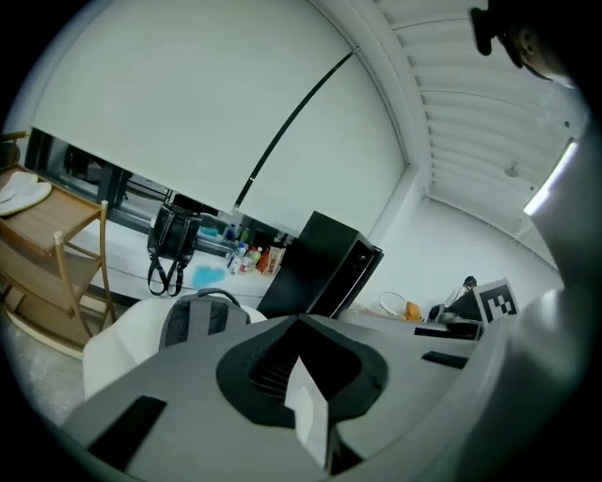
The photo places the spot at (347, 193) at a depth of 52 inches.
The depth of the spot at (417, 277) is 83 inches.
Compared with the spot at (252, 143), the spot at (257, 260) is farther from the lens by 13 inches.
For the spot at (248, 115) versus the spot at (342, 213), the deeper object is the spot at (342, 213).
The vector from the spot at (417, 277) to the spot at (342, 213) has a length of 80 inches.
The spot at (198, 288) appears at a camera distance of 27 inches.
